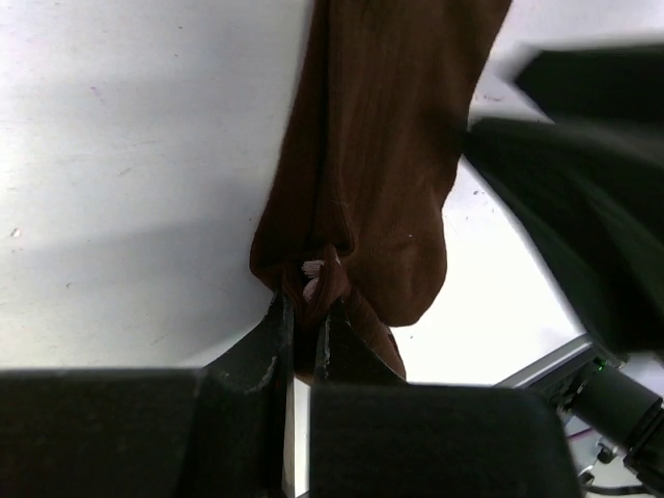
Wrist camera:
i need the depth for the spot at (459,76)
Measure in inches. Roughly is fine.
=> 6 in
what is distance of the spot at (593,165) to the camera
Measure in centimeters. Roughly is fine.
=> 9 cm
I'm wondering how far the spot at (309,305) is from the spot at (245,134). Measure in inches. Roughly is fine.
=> 2 in
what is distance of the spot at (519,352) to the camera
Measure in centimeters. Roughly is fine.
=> 31 cm
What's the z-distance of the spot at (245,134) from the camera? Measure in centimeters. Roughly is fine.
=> 12 cm
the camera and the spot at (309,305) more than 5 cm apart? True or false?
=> true
